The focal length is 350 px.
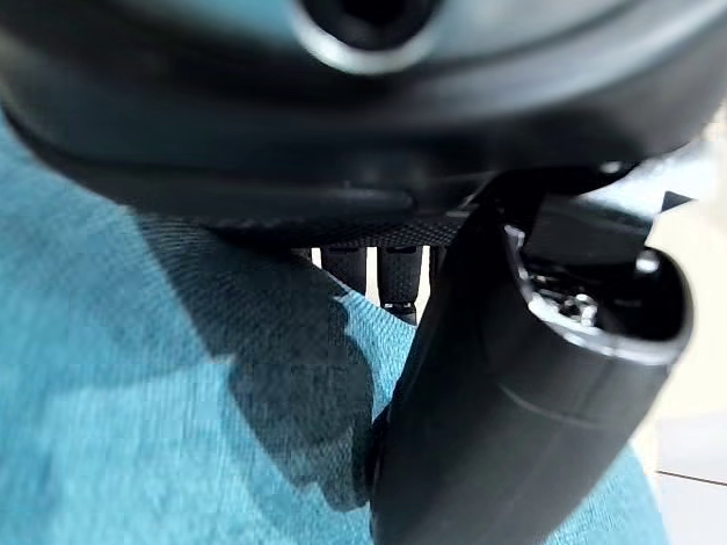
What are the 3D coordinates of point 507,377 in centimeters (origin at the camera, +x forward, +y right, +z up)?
(5.7, 2.4, -1.7)

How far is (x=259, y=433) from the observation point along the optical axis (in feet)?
0.28

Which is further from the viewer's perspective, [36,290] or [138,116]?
[36,290]

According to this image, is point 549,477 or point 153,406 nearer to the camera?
point 549,477

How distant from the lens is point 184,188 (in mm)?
64

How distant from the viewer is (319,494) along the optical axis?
0.268 feet

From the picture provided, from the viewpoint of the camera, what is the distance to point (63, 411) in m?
0.10

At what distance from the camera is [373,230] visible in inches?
3.38

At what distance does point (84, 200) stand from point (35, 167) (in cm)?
2.5

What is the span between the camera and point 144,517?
8.6cm

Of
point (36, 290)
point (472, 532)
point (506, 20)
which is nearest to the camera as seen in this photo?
point (506, 20)

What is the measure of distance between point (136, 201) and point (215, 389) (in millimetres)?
49

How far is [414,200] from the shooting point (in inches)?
2.56

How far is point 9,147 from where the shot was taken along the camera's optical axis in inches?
5.24

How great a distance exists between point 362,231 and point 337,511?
0.07 meters

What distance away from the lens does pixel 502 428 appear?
60mm

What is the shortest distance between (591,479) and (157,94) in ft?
0.31

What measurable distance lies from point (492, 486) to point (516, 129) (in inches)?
2.46

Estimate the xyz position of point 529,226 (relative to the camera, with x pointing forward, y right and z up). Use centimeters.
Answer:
(6.0, 2.9, 0.8)

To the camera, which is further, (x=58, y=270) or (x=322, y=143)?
(x=58, y=270)

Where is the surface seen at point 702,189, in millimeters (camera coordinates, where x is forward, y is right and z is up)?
(55, 55, 14)

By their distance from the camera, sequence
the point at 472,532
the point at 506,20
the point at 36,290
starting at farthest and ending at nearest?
the point at 36,290 → the point at 472,532 → the point at 506,20
